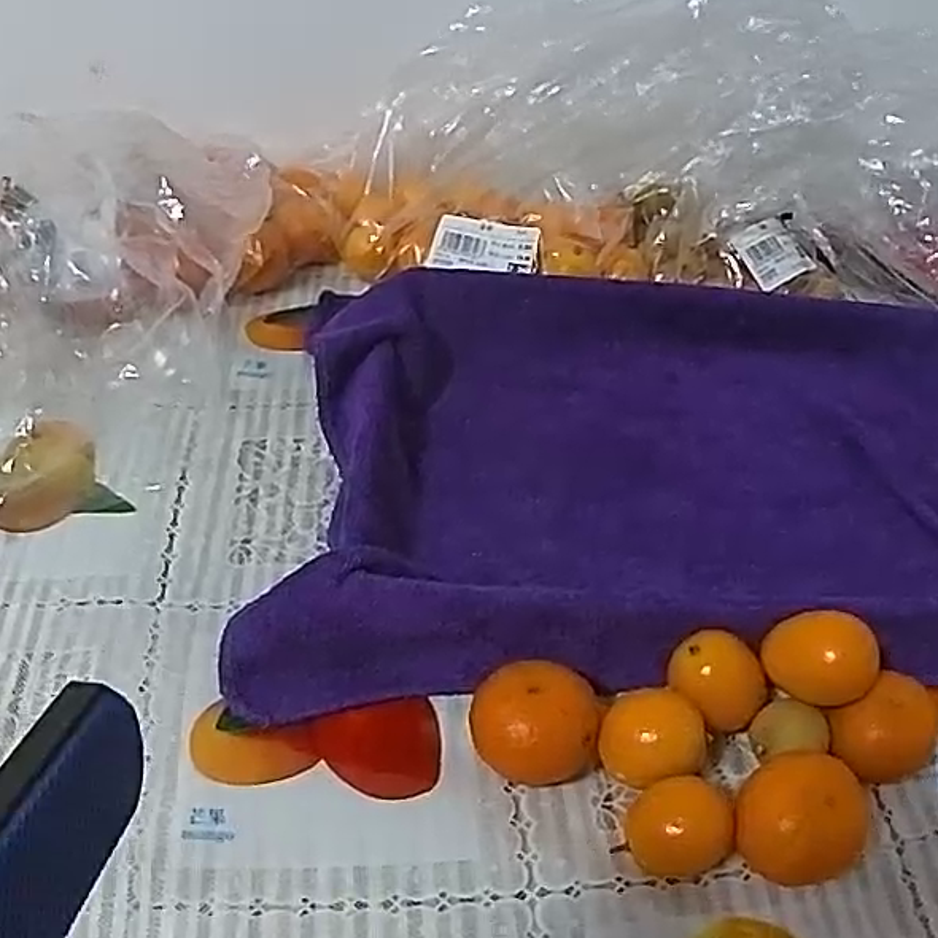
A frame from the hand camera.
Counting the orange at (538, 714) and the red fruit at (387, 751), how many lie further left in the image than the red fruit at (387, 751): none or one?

none

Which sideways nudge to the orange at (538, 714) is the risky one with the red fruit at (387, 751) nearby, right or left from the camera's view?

left

